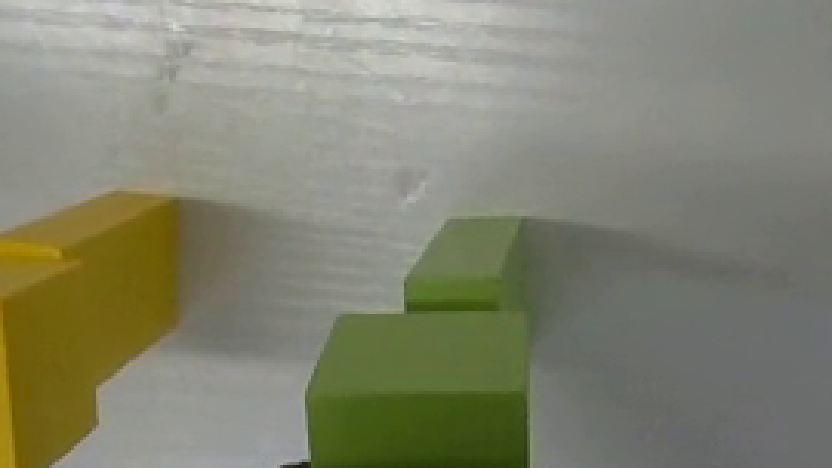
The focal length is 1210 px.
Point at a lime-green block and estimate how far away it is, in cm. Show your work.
Pixel: (414, 392)
Edges: (312, 446), (528, 446)
Span in pixels = 528 − 312 = 216 px
Physical span ≈ 2.4 cm
Depth = focal length × physical span / span in pixels = 1210 × 2.4 / 216 = 13.4 cm
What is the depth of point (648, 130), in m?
0.203
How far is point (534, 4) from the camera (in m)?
0.200
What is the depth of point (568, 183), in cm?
20.7
